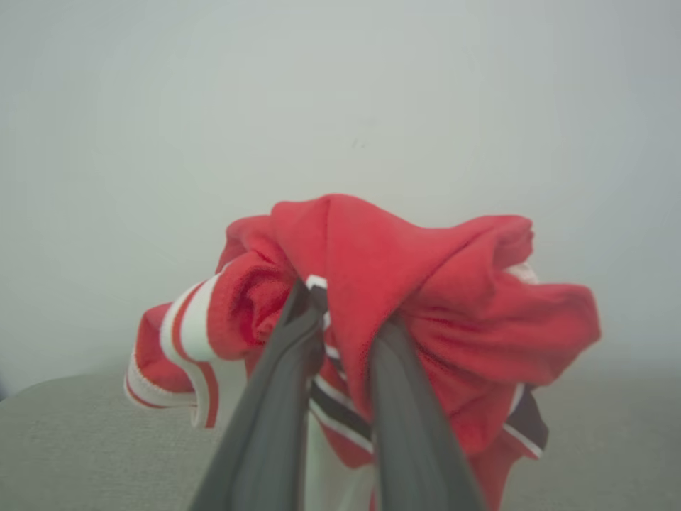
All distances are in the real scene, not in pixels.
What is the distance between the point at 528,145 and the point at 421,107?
0.510ft

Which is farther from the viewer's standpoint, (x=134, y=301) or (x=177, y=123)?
(x=134, y=301)

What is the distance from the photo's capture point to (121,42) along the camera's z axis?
16.05 inches

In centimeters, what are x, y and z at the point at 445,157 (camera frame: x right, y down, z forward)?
(14.1, -13.1, 45.6)

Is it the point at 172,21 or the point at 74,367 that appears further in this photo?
the point at 74,367

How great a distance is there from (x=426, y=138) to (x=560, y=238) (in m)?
0.254

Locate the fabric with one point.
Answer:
(400, 284)

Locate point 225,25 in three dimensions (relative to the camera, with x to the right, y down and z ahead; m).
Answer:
(-0.136, -0.272, 0.400)

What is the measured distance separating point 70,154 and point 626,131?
749mm

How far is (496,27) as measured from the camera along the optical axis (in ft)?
1.299

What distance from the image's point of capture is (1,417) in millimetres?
364

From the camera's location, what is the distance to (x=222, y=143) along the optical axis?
1.481 feet

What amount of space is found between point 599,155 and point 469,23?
0.253m

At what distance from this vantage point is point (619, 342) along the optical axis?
1.869 feet

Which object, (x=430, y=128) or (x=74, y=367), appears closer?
(x=430, y=128)

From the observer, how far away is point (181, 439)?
1.119ft

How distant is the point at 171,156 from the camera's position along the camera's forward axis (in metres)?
0.459

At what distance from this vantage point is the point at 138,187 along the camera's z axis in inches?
18.75
